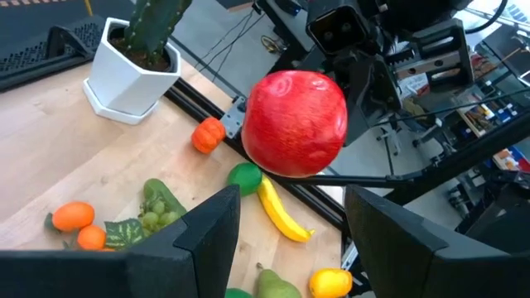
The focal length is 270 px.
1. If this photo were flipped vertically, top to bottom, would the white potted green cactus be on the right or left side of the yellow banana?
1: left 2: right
1
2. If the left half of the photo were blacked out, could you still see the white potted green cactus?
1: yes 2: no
2
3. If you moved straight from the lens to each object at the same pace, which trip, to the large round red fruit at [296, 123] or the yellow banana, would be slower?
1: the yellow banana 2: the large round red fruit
1
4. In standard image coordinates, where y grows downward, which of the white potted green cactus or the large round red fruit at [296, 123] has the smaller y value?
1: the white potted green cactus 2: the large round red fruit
1
